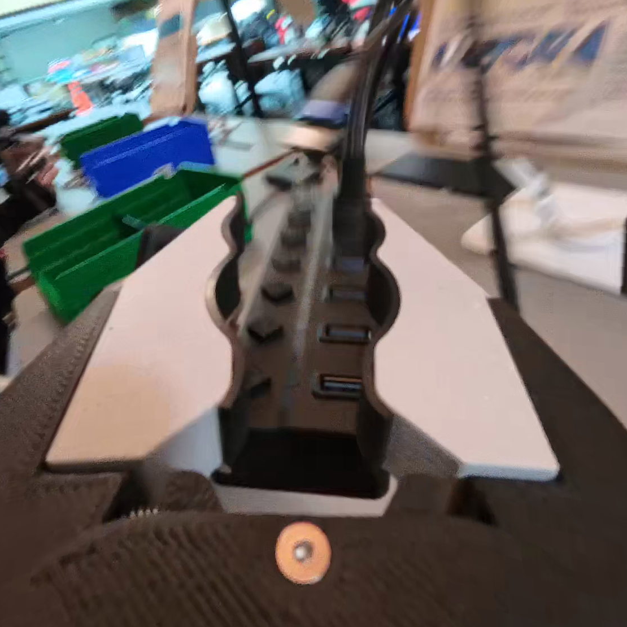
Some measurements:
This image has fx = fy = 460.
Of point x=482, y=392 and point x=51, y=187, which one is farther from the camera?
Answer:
point x=51, y=187
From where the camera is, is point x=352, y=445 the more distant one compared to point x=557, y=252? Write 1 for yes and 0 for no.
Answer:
0
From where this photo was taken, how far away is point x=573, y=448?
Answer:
69 millimeters
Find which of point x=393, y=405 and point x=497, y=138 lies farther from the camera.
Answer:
point x=497, y=138
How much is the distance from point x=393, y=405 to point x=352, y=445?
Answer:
32 millimeters
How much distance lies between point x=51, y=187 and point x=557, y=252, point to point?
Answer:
1088 millimeters
